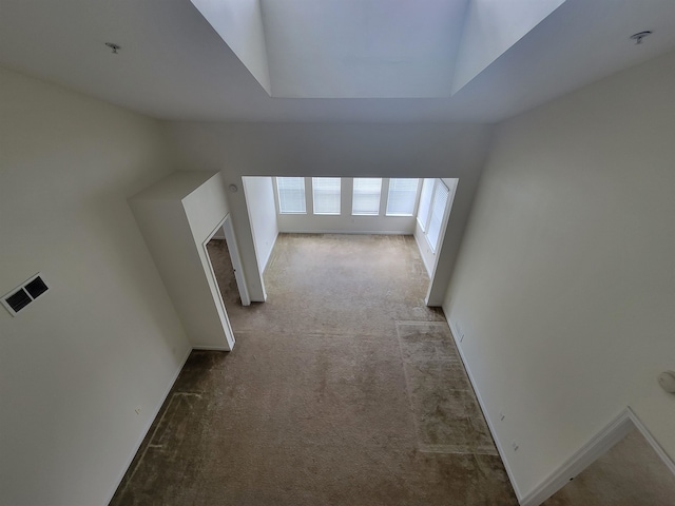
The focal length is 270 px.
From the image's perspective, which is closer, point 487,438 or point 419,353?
point 487,438

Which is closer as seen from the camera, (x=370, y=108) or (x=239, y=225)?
(x=370, y=108)

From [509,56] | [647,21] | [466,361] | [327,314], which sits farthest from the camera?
[327,314]

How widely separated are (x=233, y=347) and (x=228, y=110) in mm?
3270

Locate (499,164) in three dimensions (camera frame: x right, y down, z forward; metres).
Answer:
(1.89, -1.03, 3.11)

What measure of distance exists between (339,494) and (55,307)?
3002 mm

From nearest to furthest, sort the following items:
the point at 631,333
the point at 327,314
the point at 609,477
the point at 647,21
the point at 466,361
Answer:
the point at 647,21 < the point at 631,333 < the point at 609,477 < the point at 466,361 < the point at 327,314

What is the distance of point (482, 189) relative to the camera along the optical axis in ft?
11.6

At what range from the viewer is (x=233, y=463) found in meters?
2.86

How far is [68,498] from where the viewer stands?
2.16 meters

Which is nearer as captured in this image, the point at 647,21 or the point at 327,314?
the point at 647,21

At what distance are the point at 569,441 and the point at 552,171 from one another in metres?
2.16

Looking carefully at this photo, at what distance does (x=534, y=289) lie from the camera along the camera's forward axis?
2467 millimetres

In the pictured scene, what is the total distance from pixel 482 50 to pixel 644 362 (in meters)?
2.05

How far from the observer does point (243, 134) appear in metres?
3.31

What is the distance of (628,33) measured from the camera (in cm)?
114

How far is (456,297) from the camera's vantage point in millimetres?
4277

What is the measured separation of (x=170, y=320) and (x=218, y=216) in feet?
4.97

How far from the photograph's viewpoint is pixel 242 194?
375 centimetres

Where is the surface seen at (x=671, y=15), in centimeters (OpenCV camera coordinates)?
(128, -91, 102)

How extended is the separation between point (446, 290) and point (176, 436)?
4.34 meters

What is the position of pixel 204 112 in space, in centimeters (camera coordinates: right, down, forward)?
(-134, -142, 268)

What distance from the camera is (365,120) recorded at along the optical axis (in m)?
3.11
